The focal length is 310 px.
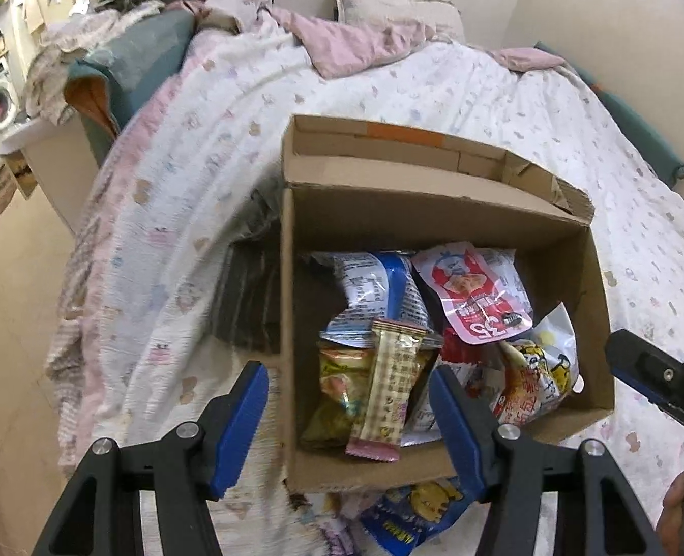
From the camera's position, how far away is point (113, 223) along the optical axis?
0.811ft

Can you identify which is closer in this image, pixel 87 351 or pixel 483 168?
pixel 87 351

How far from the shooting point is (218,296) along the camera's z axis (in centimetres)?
23.6

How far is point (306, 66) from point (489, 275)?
0.61 metres

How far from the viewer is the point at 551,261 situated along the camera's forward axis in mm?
288

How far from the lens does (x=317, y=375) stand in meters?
0.25

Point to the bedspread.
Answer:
(203,177)

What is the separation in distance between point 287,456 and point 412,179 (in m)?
0.21

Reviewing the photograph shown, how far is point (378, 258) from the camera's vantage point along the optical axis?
0.761 feet

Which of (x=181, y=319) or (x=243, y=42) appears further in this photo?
(x=243, y=42)

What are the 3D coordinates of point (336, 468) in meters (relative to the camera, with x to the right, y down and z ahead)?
(-0.004, 0.122, 0.175)

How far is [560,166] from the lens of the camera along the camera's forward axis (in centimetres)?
47.9

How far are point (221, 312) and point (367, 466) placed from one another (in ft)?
0.53

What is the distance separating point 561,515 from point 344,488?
12.2 centimetres

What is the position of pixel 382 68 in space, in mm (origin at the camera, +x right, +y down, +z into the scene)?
(93, -497, 617)

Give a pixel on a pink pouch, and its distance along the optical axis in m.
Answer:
(477,294), 0.222 m

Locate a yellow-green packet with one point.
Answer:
[338, 393]

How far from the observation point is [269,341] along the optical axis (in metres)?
0.27

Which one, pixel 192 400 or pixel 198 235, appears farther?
pixel 198 235

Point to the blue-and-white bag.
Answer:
(378, 291)

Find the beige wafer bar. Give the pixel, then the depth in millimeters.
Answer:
(389, 387), 196 millimeters

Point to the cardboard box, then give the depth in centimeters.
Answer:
(594, 288), 22.5 centimeters

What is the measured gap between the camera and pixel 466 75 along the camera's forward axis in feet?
2.07
